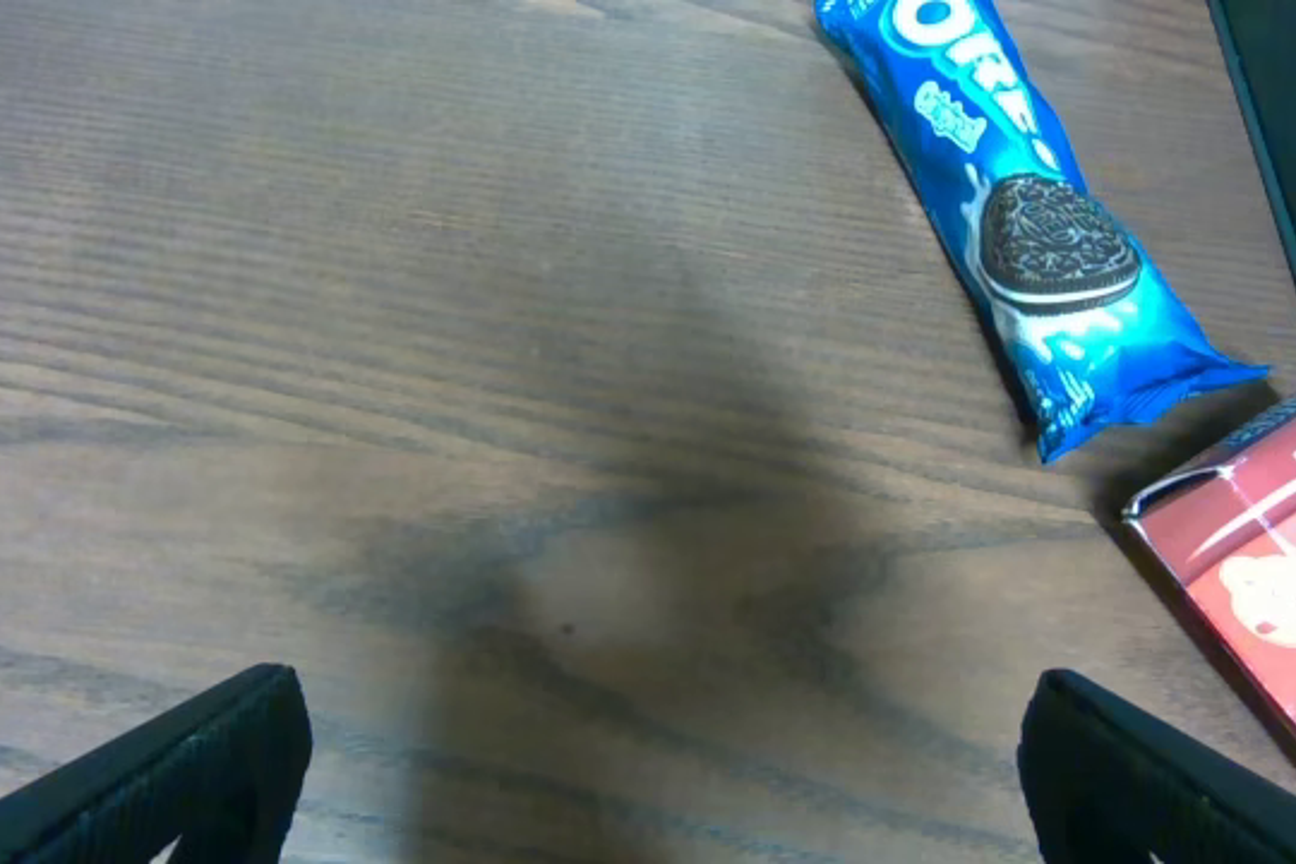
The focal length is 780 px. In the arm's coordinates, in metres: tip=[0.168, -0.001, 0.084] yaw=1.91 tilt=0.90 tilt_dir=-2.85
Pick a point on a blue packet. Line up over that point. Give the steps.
Blue packet: at (1102, 339)
Spot straight below the gripper: (626, 752)
Error right in the image ≈ 0.118 m
Error up in the image ≈ 0.097 m
Image right, in the arm's axes = (cos(yaw), sin(yaw)) = (cos(1.91), sin(1.91)) = (-0.333, 0.943)
Image up, in the arm's axes = (-sin(yaw), cos(yaw)) = (-0.943, -0.333)
Move = error right * image right + error up * image up = 0.118 * (-0.333, 0.943) + 0.097 * (-0.943, -0.333) = (-0.131, 0.079) m
Target = tip + move = (0.168, -0.001) + (-0.131, 0.079) = (0.037, 0.078) m
Length of the move = sqrt((-0.131)^2 + 0.079^2) = 0.153 m
Lined up before moving (within 0.02 m)? 0.153 >= 0.02, so no
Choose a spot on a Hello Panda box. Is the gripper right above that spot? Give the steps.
Hello Panda box: at (1280, 524)
Spot straight below the gripper: (626, 752)
Error right in the image ≈ 0.146 m
Error up in the image ≈ 0.048 m
Image right, in the arm's axes = (cos(yaw), sin(yaw)) = (cos(1.91), sin(1.91)) = (-0.333, 0.943)
Image up, in the arm's axes = (-sin(yaw), cos(yaw)) = (-0.943, -0.333)
Move = error right * image right + error up * image up = 0.146 * (-0.333, 0.943) + 0.048 * (-0.943, -0.333) = (-0.094, 0.122) m
Target = tip + move = (0.168, -0.001) + (-0.094, 0.122) = (0.074, 0.121) m
Length of the move = sqrt((-0.094)^2 + 0.122^2) = 0.154 m
Lined up (within 0.02 m)? 0.154 >= 0.02, so no
